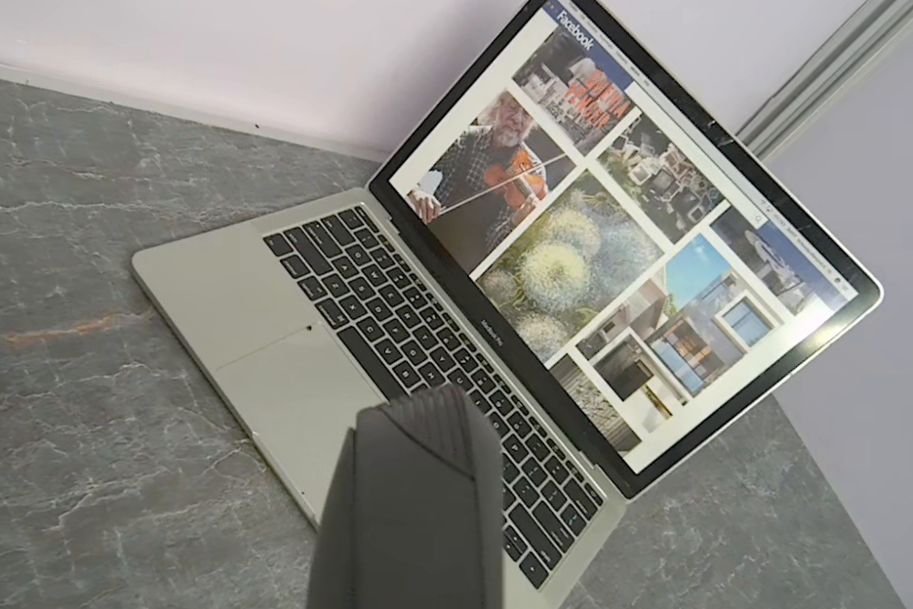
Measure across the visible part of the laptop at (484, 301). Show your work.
Real span: about 36.2 cm
Opposite edges: (292, 495), (689, 95)
Span in the image = sqrt((689 - 292)^2 + (495 - 95)^2) = 564 px
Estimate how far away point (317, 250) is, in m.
0.471
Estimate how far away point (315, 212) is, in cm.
49.3
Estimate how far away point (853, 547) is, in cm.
60.9
